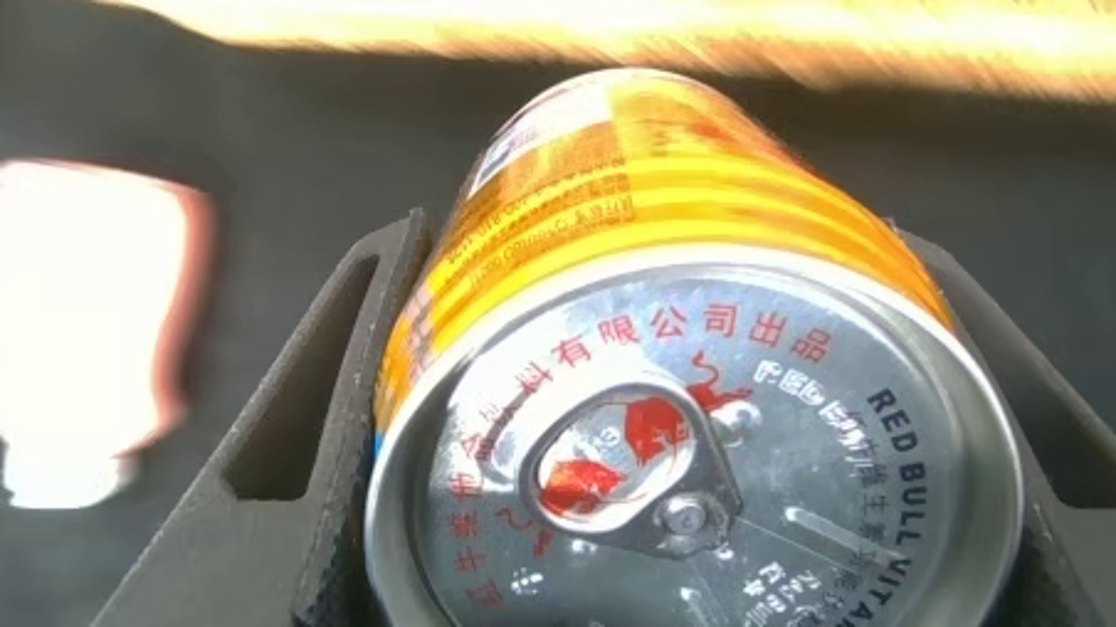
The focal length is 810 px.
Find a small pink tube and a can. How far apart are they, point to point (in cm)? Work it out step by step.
Small pink tube: at (102, 233), depth ≈ 25.7 cm
Can: at (695, 492), depth ≈ 8.4 cm
Gap across the image ≈ 17.2 cm
Depth gap = 25.7 − 8.4 = 17.3 cm
Total distance = √(gap across the image² + depth gap²) = √(17.2² + 17.3²) = 24.4 cm
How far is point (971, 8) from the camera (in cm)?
23.6
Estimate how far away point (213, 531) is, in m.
0.079
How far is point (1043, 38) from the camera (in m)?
0.181
